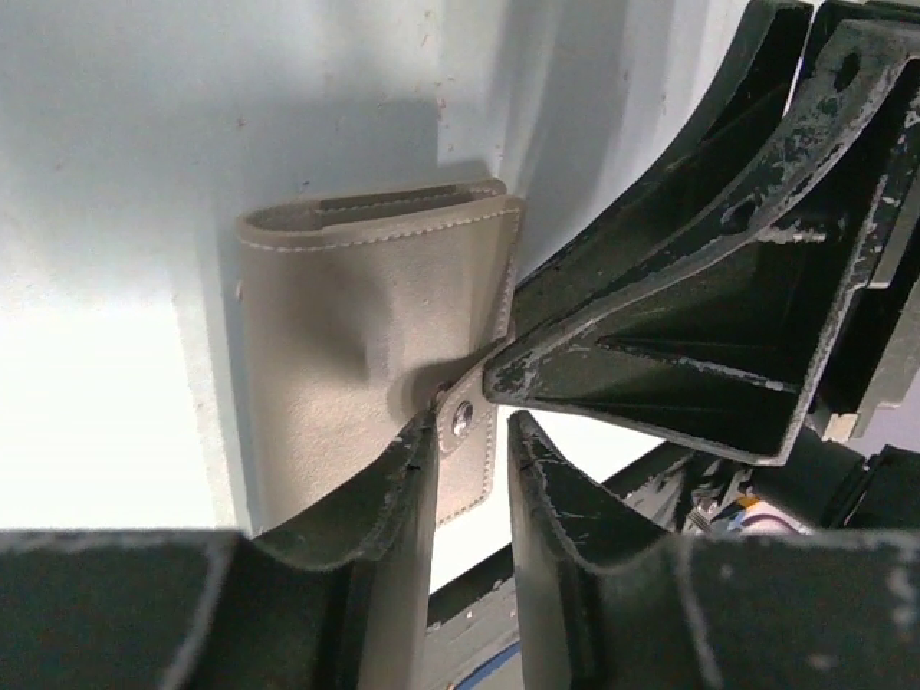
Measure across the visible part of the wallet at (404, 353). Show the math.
Actual size ~ 6.6 cm
Opposite edges: (246, 360), (493, 350)
Apparent size = sqrt((493 - 246)**2 + (360 - 350)**2) = 247 px
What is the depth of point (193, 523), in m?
0.16
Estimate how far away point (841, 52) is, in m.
0.12
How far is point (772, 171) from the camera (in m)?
0.13
